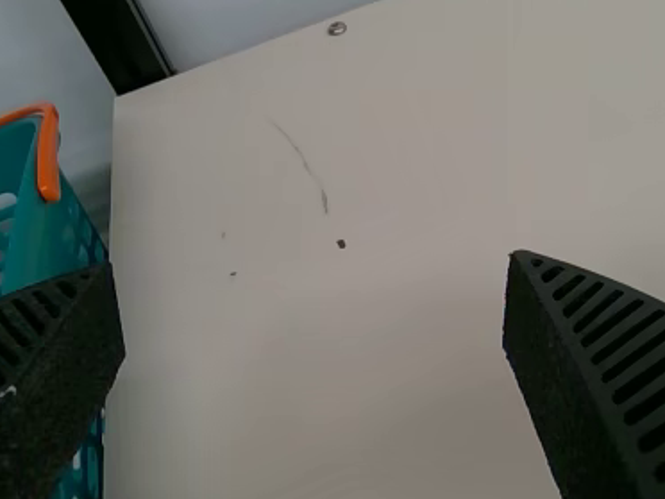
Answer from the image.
Input: From this vantage point, how far off is the surface at (295, 99)? Tell me briefly.
Output: Close to 0.453 m.
Input: Camera distance of the surface at (649, 154)? Tell me briefly.
Output: 0.336 m from the camera.
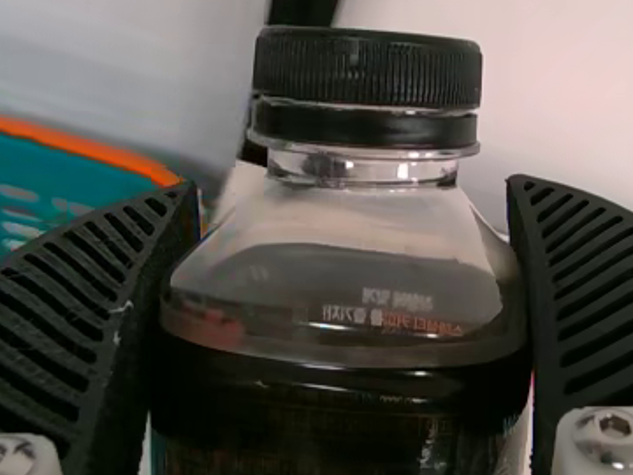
Input: From this vantage point, how far off is the surface at (465, 125)? Tell me briefly.
Output: Close to 0.107 m.
Input: Camera distance of the surface at (34, 30)? Tell me briefly.
Output: 0.521 m from the camera.
